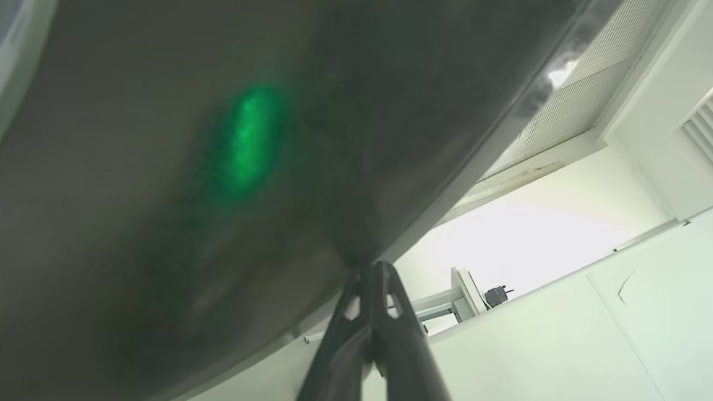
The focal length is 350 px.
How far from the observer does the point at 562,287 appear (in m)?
1.082

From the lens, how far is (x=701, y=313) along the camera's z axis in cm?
98.9

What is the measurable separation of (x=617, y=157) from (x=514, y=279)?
1.119 m

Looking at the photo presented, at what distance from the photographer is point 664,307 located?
1.013 m

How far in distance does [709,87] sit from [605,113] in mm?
591

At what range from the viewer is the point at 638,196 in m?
2.096

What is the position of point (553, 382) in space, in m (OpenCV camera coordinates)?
(0.601, 0.554, 0.980)

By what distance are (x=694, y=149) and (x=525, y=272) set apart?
1.184 meters

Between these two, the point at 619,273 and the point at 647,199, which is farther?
the point at 647,199

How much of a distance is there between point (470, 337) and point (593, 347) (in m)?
0.378

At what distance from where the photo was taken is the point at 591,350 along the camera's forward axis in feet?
3.275

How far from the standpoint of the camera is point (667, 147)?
201.7cm

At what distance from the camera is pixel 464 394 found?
1004mm

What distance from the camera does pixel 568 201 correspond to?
7.031 feet

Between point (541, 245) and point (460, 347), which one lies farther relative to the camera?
point (541, 245)

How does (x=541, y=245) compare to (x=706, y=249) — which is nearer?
(x=706, y=249)

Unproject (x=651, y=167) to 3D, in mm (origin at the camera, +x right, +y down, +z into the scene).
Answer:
(1871, -219, 2131)

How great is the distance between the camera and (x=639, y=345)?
0.983 meters

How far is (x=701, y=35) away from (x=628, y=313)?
5.408ft

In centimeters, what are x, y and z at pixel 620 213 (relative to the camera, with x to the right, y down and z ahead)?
(162.4, 7.4, 206.3)

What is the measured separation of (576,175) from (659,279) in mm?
1315
